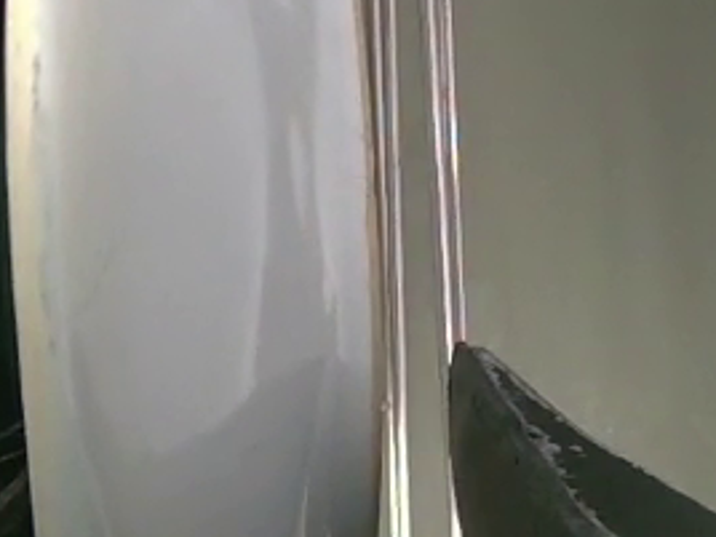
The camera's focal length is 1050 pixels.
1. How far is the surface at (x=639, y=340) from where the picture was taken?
Roughly 0.284 meters.
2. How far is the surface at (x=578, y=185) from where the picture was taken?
Roughly 0.279 meters.
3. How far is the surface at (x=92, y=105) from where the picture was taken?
Roughly 0.077 meters.
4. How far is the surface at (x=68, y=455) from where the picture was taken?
Roughly 0.073 meters.
